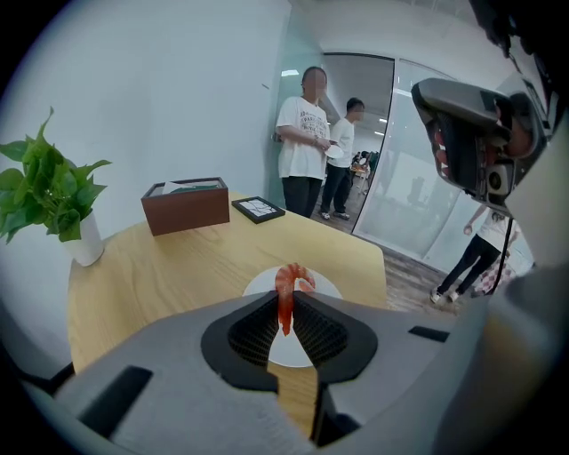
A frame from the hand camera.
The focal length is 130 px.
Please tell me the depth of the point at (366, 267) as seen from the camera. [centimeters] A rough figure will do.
26 centimeters

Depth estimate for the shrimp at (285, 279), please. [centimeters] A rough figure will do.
12 centimeters

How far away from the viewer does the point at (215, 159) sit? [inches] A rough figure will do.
28 inches

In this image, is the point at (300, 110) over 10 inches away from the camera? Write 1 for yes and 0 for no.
1

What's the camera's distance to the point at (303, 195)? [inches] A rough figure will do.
40 inches

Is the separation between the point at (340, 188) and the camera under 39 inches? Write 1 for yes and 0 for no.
0

